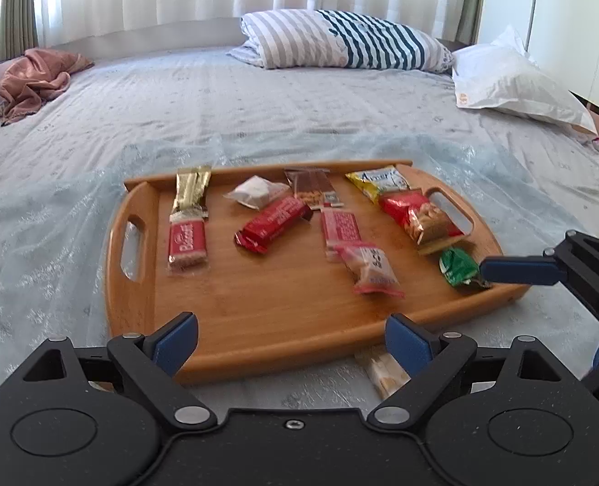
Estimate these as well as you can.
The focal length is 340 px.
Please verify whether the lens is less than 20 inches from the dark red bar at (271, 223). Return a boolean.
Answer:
True
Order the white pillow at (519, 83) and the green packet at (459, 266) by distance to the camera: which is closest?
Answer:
green packet
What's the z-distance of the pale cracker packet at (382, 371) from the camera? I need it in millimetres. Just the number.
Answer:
213
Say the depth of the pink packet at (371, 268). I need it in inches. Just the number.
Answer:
10.3
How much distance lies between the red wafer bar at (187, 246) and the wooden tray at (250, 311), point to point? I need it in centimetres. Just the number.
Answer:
8.7
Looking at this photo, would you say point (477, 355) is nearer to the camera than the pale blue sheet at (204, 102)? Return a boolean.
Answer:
True
